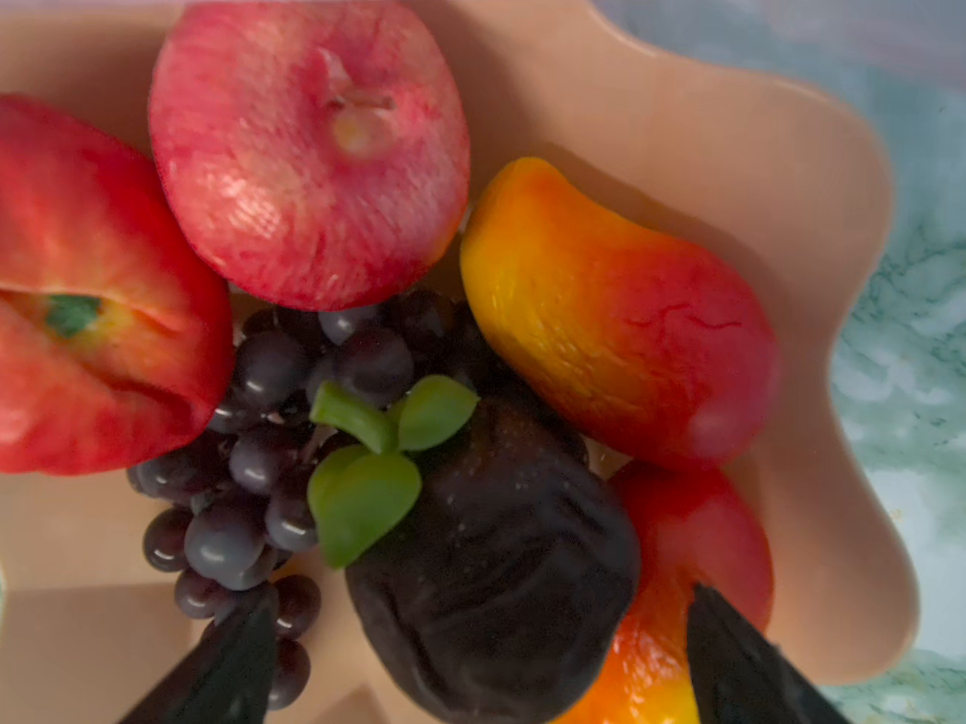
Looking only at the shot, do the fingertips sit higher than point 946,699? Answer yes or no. Yes.
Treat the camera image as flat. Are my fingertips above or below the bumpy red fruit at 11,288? The fingertips appear below the bumpy red fruit at 11,288 in the camera image.
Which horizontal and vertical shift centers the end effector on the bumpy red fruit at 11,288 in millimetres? You'd go 75 millimeters to the left and 57 millimeters up.
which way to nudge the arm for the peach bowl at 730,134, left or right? Right, no doubt.
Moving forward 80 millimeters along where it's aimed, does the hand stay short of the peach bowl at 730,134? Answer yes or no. No.
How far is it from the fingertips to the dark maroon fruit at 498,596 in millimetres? 13 millimeters away.
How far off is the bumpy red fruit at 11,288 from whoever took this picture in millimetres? 81 millimeters.
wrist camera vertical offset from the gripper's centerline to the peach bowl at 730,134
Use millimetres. Shift 76 millimeters up to line up.
